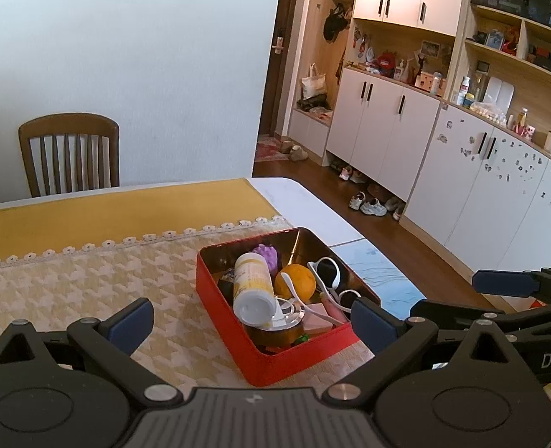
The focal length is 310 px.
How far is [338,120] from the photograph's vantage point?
2573 millimetres

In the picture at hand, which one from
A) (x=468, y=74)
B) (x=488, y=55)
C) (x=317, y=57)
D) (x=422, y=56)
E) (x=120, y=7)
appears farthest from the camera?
(x=317, y=57)

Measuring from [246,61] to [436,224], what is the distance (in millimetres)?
1579

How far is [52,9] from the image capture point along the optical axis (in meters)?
0.697

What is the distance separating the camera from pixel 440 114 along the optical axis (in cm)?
174.7

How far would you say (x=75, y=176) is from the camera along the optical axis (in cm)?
104.1

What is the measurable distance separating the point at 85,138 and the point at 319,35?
8.648ft

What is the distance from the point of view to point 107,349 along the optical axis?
72 millimetres

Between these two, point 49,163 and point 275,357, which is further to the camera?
point 49,163

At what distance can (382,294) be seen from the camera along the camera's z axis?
0.477 m

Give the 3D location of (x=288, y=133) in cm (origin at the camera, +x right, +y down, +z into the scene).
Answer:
(14.4, -94.9, 321.5)

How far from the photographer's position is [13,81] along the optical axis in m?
0.749

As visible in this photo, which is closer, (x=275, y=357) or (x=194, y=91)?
(x=275, y=357)

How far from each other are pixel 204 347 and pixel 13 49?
1.204 m

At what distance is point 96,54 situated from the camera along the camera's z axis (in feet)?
2.924

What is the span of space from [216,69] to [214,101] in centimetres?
14.2

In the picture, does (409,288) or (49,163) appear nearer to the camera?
(409,288)

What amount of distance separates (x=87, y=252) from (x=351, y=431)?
482 mm

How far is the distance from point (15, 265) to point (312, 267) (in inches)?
18.19

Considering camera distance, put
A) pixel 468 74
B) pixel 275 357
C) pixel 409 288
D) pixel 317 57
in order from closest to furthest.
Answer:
pixel 275 357 → pixel 409 288 → pixel 468 74 → pixel 317 57

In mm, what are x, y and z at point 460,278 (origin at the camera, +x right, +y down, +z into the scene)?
(1239, 356, 1795)

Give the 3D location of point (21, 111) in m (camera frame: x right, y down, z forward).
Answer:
(-0.943, -0.429, 0.827)

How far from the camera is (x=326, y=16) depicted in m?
2.630
